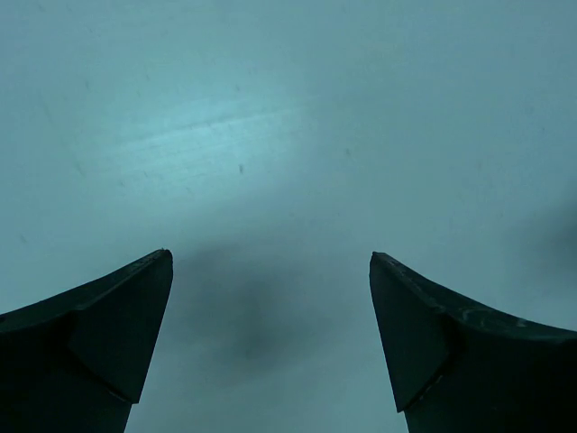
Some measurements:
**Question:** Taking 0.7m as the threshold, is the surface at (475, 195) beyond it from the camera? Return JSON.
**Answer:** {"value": false}

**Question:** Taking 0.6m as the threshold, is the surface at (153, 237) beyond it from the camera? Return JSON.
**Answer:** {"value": false}

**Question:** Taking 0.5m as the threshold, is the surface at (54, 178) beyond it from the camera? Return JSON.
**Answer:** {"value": false}

